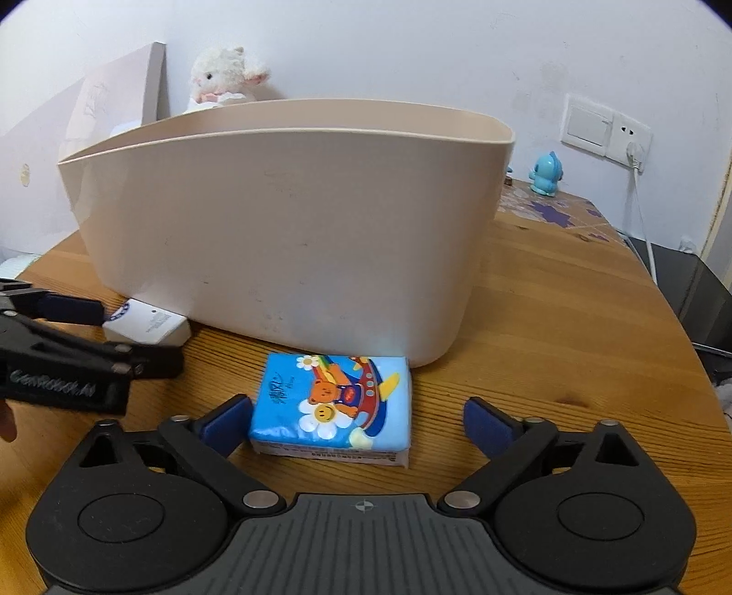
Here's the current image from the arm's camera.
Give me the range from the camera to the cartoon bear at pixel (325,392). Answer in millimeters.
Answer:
129 mm
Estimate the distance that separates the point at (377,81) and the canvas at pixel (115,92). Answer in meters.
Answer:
0.600 m
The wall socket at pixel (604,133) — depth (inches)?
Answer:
15.6 in
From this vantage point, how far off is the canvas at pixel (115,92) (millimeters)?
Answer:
489 mm
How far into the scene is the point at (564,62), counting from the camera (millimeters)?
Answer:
353 mm
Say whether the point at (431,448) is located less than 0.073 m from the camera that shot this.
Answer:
no
